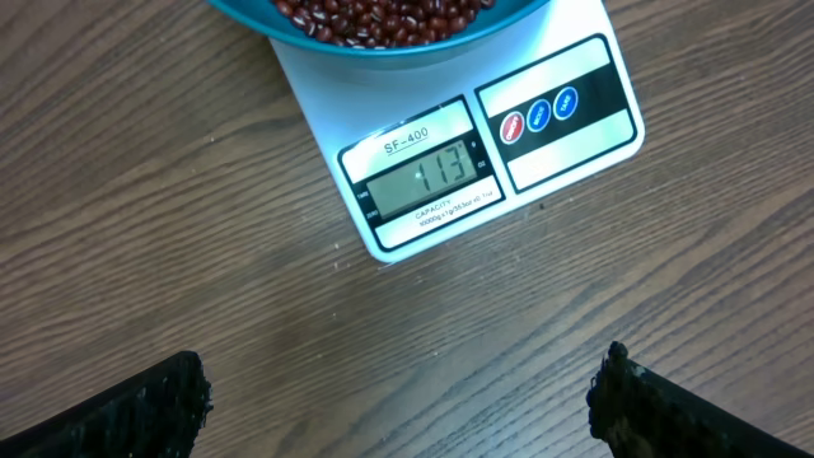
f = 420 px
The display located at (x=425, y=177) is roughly 0.8 inches across.
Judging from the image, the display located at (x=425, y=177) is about 2.1 inches long.
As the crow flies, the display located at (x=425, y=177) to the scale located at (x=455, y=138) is 1.0 inches.
